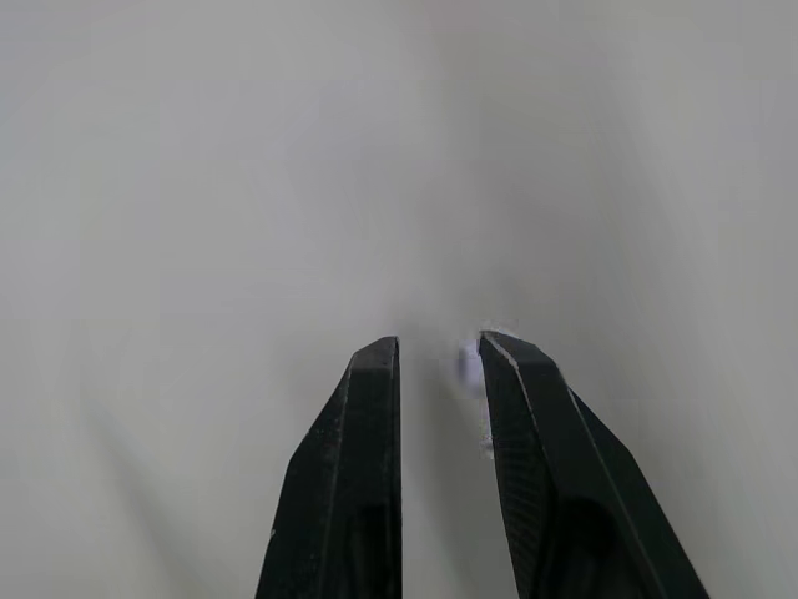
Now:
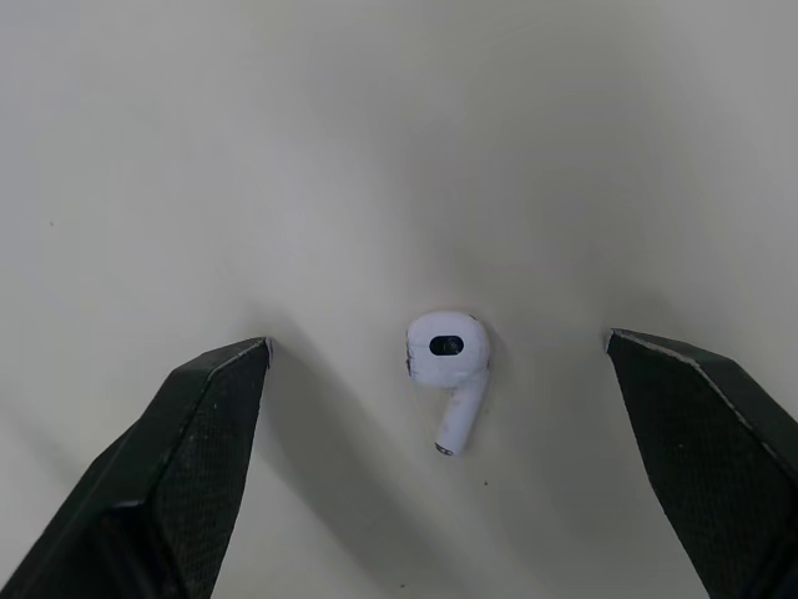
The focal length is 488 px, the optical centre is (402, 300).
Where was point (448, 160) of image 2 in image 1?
[522, 231]
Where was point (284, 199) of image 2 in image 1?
[386, 230]
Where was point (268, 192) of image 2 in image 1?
[374, 222]
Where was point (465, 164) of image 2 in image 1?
[535, 237]
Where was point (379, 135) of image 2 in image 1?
[474, 199]
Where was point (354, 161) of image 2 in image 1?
[449, 214]
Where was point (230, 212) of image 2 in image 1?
[338, 230]
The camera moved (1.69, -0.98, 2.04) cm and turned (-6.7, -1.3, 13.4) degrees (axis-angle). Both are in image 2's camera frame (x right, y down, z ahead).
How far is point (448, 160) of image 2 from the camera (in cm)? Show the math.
Match in image 1: (522, 231)
Lens distortion: small
With the camera's turn undone = (522, 231) rotated by (6.7, 1.3, -13.4) degrees = (510, 143)
Shift in x = 510 - 448 = 62 px
Pixels from centre = 510 - 402 = 108 px
Depth = (focal length * move right - pixels from centre * move ahead) / shift = (488 * 1.69 - 108 * 2.04) / 62 = (824.72 - 220.32) / 62 = 604.4 / 62 = 9.7 cm
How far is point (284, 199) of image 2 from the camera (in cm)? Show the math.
Match in image 1: (386, 230)
Lens distortion: small
With the camera's turn undone = (386, 230) rotated by (6.7, 1.3, -13.4) degrees = (374, 176)
Shift in x = 374 - 284 = 90 px
Pixels from centre = 374 - 402 = -28 px
Depth = (focal length * move right - pixels from centre * move ahead) / shift = (488 * 1.69 - (-28) * 2.04) / 90 = (824.72 - (-57.12)) / 90 = 881.84 / 90 = 9.8 cm
